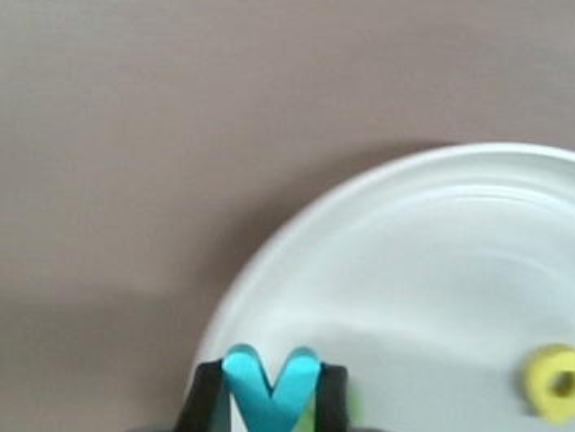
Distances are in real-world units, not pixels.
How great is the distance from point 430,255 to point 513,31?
0.084 m

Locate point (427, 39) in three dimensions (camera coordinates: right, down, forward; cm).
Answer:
(4.9, -6.1, 21.3)

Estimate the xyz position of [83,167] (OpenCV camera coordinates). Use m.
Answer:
(-0.069, -0.017, 0.217)

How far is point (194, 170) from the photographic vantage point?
218 millimetres

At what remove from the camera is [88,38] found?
20.9 cm

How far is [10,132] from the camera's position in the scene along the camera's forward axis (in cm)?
21.4

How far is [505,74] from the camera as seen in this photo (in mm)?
216

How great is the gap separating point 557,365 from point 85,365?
168mm

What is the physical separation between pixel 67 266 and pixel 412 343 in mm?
124

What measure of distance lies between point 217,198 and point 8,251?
0.241 ft

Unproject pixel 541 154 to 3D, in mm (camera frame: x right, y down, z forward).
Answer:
(81, -20, 197)

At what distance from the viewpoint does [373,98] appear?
21.6cm

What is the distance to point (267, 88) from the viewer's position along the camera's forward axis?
8.42 inches

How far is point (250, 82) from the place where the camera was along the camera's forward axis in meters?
0.213

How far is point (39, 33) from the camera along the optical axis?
208 millimetres

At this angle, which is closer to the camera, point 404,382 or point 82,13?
point 82,13

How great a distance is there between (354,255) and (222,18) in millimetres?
92

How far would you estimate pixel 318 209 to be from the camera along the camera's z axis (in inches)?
7.74

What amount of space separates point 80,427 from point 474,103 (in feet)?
0.596
